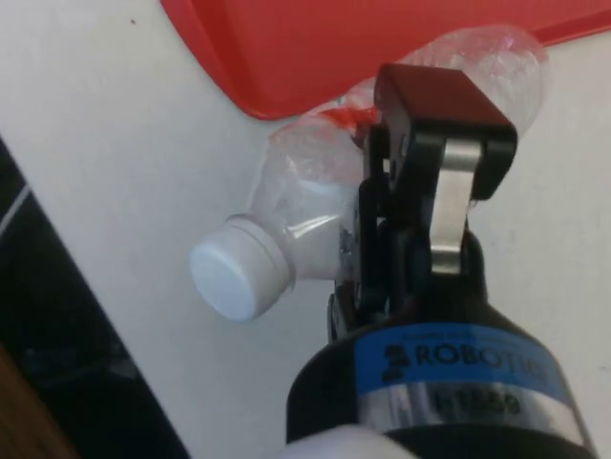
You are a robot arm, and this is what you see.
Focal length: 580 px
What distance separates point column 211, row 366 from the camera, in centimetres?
The camera is 60.6 centimetres from point column 211, row 366.
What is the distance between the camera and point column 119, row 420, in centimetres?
177.3 centimetres from the camera.
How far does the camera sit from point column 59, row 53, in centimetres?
I'd say 45.8 centimetres.
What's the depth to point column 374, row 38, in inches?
About 16.1 inches.
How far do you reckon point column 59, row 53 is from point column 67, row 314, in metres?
That's roughly 1.314 metres.
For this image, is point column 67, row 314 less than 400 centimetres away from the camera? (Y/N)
Y
